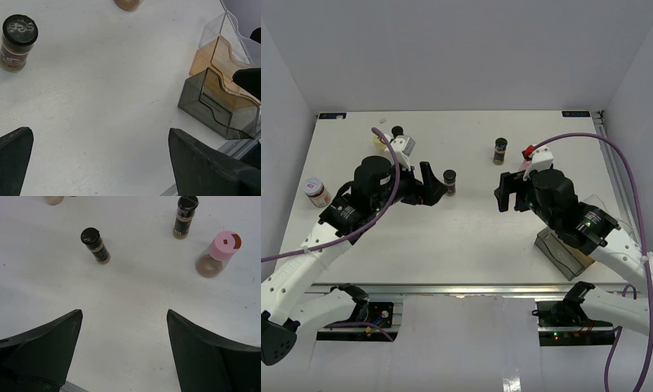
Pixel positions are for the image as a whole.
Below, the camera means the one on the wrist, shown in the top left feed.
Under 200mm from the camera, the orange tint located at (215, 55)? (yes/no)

no

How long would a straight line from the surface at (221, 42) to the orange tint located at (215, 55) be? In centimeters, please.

approximately 3.5cm

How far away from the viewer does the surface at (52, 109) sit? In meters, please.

approximately 0.390m

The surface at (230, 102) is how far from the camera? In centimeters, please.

approximately 58.7cm

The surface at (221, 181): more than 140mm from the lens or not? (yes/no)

no

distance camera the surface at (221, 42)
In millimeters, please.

approximately 547mm

